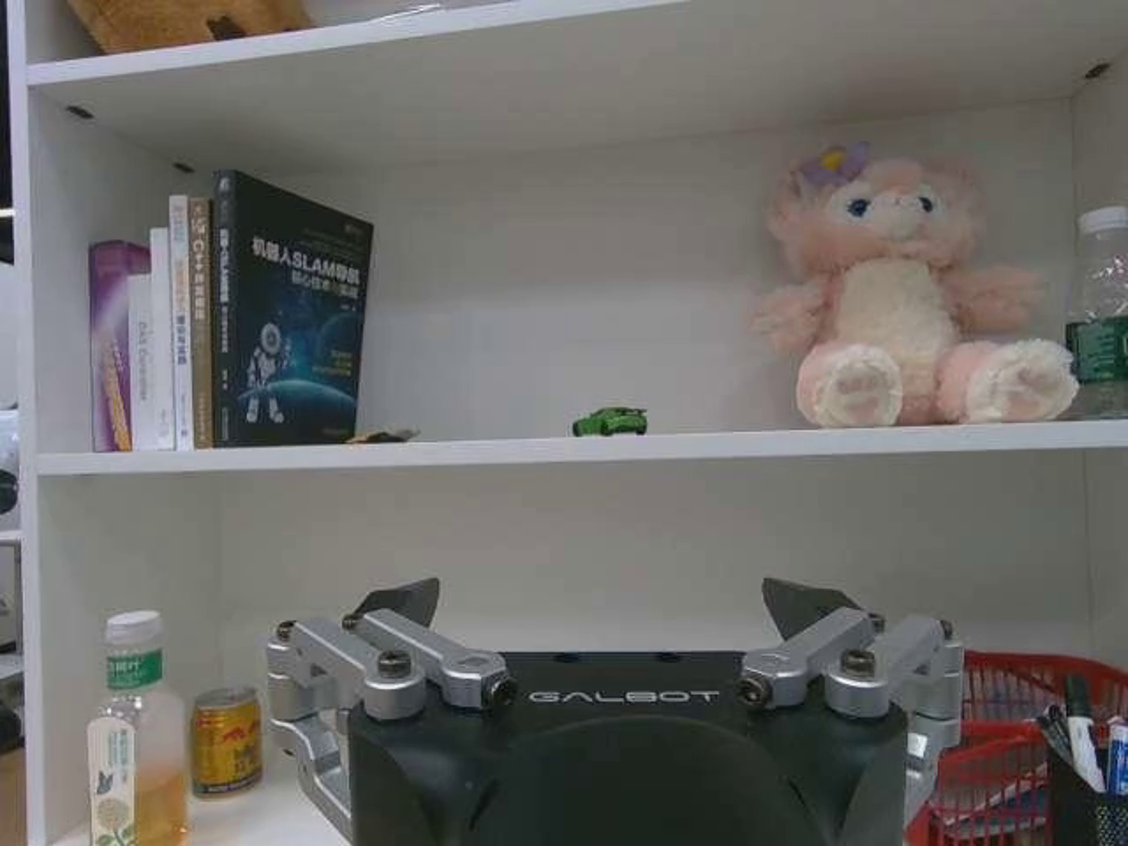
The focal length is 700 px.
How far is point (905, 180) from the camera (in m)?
0.603
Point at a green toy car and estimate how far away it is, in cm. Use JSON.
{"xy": [610, 422], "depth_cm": 56.8}
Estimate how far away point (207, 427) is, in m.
0.638
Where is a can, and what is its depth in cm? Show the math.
Position in the image: (224, 739)
Edges: (226, 690), (226, 792)
Apparent size = 792 − 690 = 102 px
Real size ≈ 9.5 cm
Depth = focal length × real size / apparent size = 700 × 9.5 / 102 = 65.2 cm
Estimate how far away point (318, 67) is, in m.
0.588
